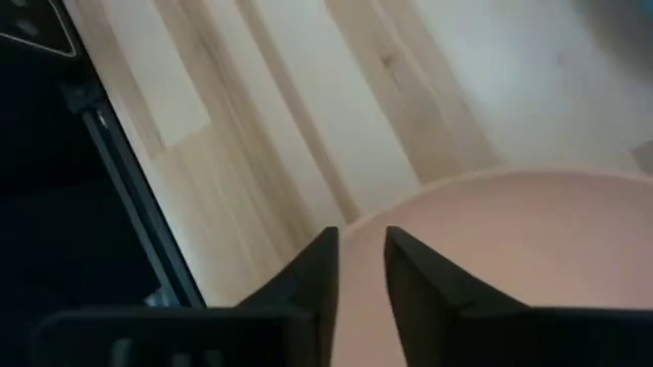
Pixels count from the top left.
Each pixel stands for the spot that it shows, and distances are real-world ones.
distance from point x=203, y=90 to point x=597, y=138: 20.4 centimetres
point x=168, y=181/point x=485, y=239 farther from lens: Point x=168, y=181
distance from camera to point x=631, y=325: 3.4 centimetres
